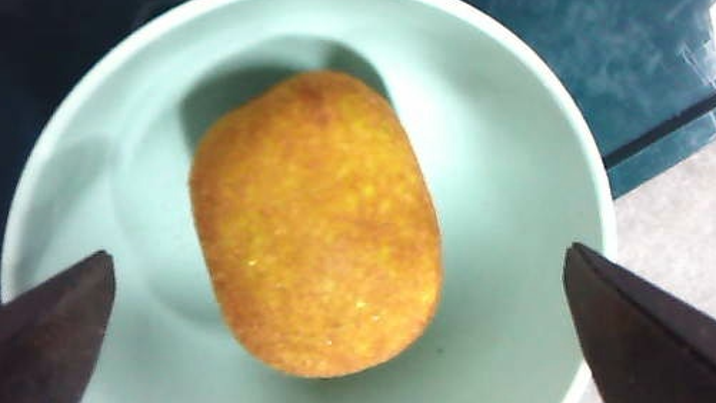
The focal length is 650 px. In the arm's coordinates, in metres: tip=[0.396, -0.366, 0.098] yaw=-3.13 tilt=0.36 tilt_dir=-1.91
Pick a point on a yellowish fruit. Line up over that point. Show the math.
Yellowish fruit: at (313, 223)
Spot straight below the gripper: (335, 243)
Offset right in the image ≈ -0.005 m
Offset up in the image ≈ 0.004 m
Image right, in the arm's axes = (cos(yaw), sin(yaw)) = (cos(-3.13), sin(-3.13)) = (-1.000, -0.012)
Image up, in the arm's axes = (-sin(yaw), cos(yaw)) = (0.012, -1.000)
Move = offset right × image right + offset up × image up = -0.005 × (-1.000, -0.012) + 0.004 × (0.012, -1.000) = (0.005, -0.004) m
Goal = tip + move = (0.396, -0.366) + (0.005, -0.004) = (0.401, -0.370) m
Distance to move = √(0.005² + (-0.004)²) = 0.006 m
Lined up already (within 0.02 m)? 0.006 < 0.02, so yes
